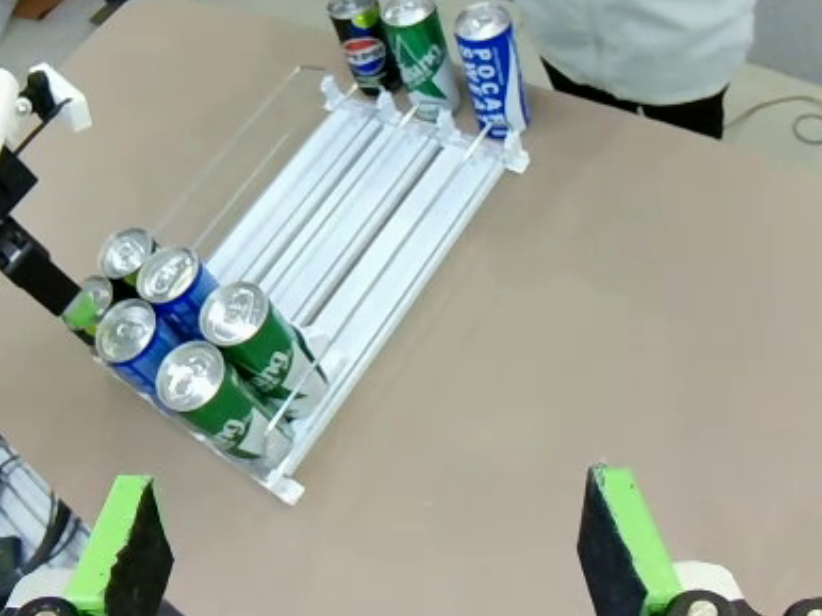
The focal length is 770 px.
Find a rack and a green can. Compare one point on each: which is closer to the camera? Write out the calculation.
Rack: pixel (339, 212), depth ~ 73.2 cm
Green can: pixel (241, 320), depth ~ 52.0 cm
Depths: 52.0 < 73.2
Answer: green can
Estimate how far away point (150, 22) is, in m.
1.048
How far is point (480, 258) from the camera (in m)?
0.668
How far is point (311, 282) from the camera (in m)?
0.694
